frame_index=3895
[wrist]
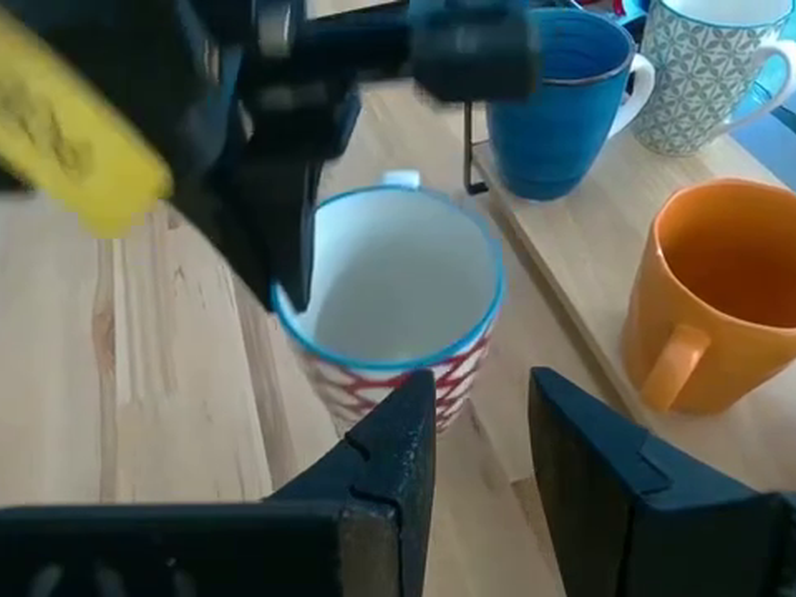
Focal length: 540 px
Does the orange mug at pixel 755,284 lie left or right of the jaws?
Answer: right
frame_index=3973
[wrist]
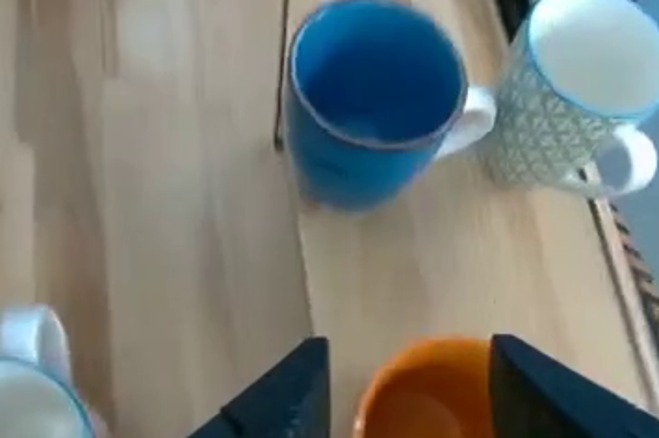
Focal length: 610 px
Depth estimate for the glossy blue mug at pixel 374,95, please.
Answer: about 13.1 inches
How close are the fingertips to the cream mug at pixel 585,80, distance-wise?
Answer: about 9.9 inches
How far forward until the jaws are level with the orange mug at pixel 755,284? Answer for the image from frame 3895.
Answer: about 6.7 inches
